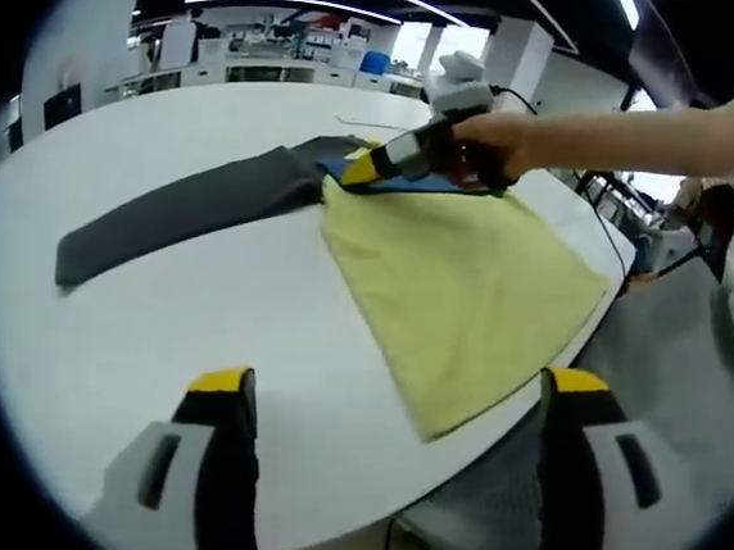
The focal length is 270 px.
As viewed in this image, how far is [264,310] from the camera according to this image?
174 mm

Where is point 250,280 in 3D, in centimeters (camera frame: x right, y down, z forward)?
(-8.6, 0.4, 18.9)

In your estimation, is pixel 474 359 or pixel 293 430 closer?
pixel 293 430

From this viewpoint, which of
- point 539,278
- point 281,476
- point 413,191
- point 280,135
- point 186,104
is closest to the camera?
point 281,476

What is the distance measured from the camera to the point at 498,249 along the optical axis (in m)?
0.290

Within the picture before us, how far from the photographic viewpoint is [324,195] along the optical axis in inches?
10.86

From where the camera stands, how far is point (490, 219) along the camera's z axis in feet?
1.104

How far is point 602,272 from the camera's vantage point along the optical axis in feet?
1.111

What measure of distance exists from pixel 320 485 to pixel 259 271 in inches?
5.99

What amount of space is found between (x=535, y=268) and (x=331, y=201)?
9.78 inches

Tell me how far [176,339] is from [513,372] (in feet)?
0.783

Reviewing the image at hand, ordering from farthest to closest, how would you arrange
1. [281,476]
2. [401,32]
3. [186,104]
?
[401,32], [186,104], [281,476]

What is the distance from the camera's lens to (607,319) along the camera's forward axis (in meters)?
0.260

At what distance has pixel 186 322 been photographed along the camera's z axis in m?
0.151

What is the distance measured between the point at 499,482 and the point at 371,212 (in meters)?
0.265

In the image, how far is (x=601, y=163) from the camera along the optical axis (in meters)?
0.175

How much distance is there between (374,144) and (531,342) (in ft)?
1.264

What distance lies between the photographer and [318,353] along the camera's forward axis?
6.41 inches

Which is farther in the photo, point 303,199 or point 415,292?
point 303,199

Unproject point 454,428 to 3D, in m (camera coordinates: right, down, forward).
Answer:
(0.051, 0.095, 0.141)

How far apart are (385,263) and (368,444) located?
0.145 m

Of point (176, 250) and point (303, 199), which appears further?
point (303, 199)

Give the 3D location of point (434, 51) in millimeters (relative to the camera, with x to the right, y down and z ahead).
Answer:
(1373, -5029, 4466)
